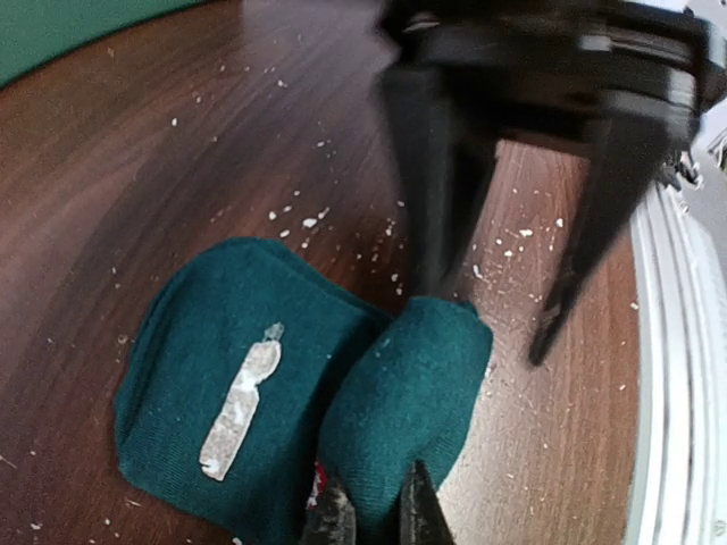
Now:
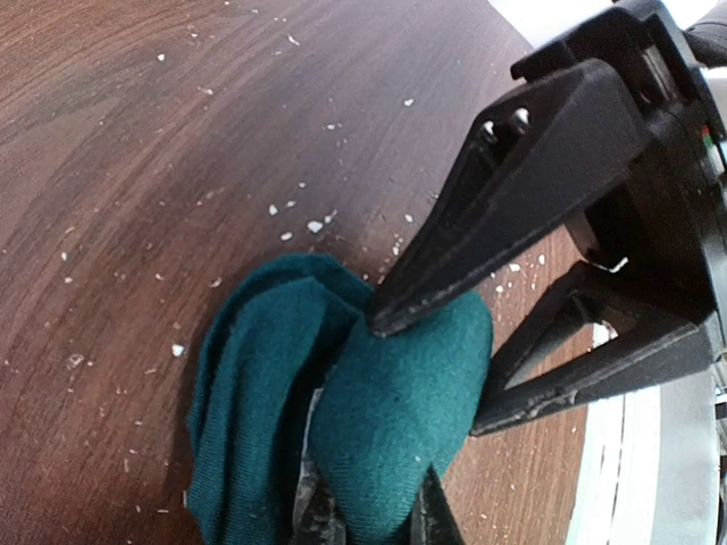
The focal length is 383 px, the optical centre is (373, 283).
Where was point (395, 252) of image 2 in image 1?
[388, 233]
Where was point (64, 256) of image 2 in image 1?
[114, 269]
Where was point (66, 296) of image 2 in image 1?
[117, 298]
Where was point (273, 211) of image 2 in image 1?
[272, 217]
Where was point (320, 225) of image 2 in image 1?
[314, 221]
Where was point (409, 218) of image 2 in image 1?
[401, 203]
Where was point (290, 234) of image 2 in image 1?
[287, 231]
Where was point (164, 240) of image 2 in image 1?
[186, 249]
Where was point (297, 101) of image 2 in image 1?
[288, 130]
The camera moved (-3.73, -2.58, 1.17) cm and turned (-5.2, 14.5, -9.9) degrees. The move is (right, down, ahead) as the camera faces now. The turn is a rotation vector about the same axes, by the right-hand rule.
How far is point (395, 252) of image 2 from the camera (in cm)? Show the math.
Match in image 1: (388, 233)
Lens distortion: small
Without the rotation = (388, 233) rotated by (5.2, -14.5, 9.9) degrees = (302, 191)
Parallax in x = 302 − 395 = -93 px
Pixels from centre = 302 − 373 = -71 px
Depth = (focal length × move right − pixels from centre × move ahead) ÷ parallax = (383 × (-3.73) − (-71) × 1.17) ÷ (-93) = (-1428.59 − (-83.07)) ÷ (-93) = -1345.52 ÷ (-93) = 14.5 cm
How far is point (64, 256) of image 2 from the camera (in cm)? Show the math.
Match in image 1: (114, 269)
Lens distortion: too large to triangulate
Estimated depth ≈ 7.8 cm
